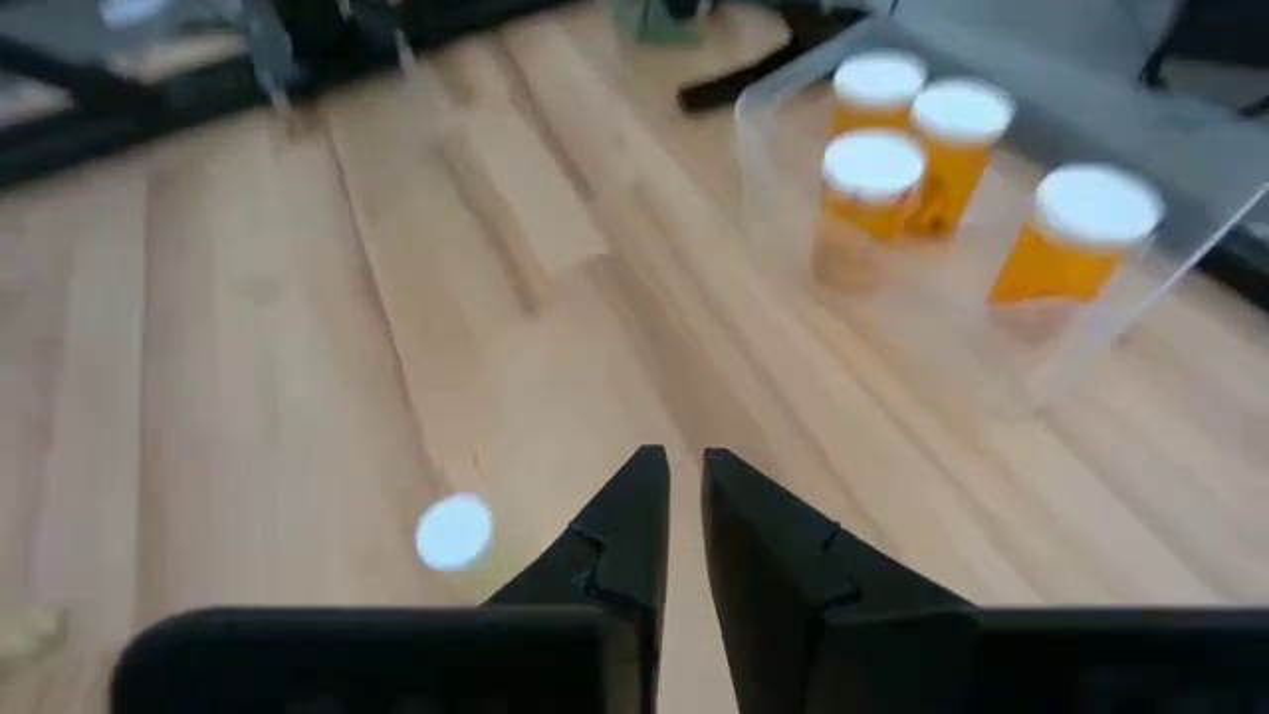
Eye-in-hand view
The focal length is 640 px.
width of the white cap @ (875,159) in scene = 0.046 metres
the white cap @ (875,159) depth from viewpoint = 0.305 metres
